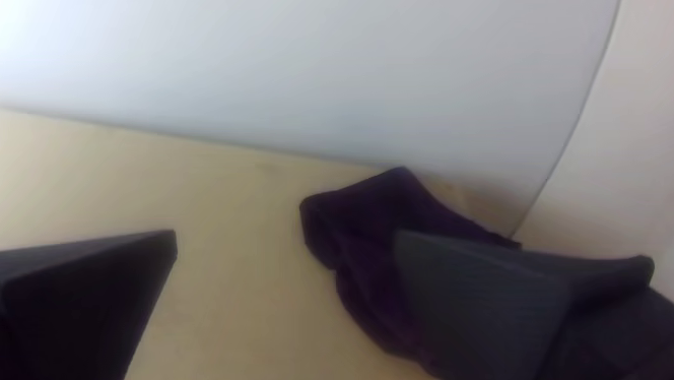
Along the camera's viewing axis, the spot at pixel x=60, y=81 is five hundred sixty-six millimetres out.
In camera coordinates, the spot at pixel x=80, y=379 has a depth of fifty-one millimetres.
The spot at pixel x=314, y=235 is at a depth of four hundred fifteen millimetres.
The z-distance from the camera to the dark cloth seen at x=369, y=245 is three hundred ninety-six millimetres.
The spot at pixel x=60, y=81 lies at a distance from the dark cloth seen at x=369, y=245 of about seven hundred thirty millimetres.
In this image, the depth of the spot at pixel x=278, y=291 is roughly three hundred sixty-nine millimetres.
